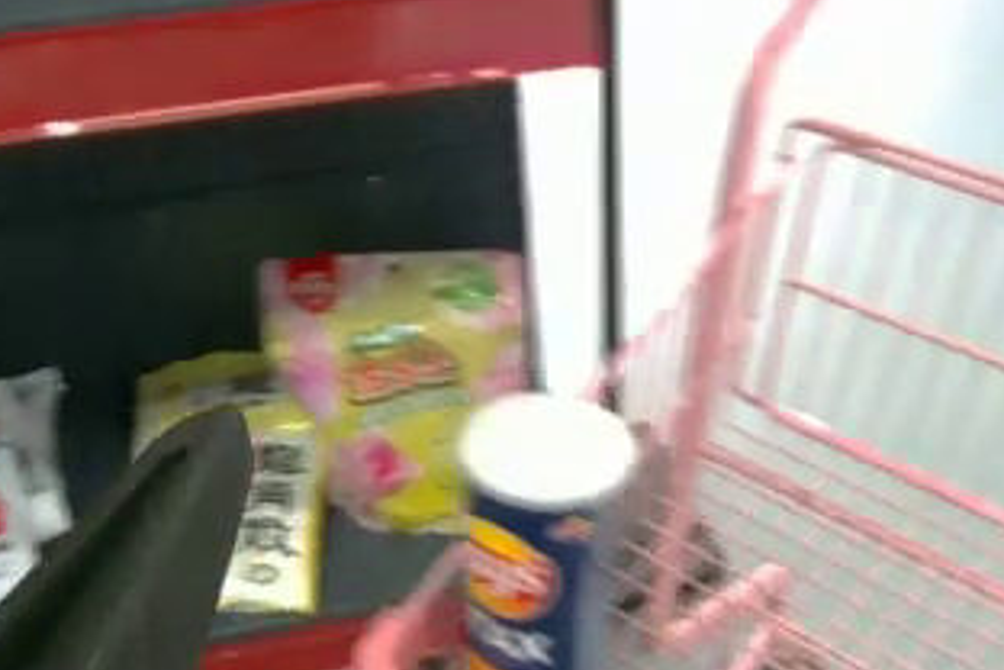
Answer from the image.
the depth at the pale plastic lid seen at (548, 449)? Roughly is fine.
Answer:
40 centimeters
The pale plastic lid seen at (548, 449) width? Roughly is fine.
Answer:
7 centimeters
